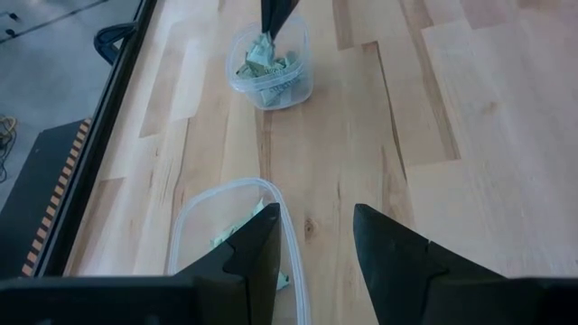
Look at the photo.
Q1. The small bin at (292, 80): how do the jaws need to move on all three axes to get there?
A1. 0.010 metres to the left, 0.036 metres up and 0.196 metres forward to get there.

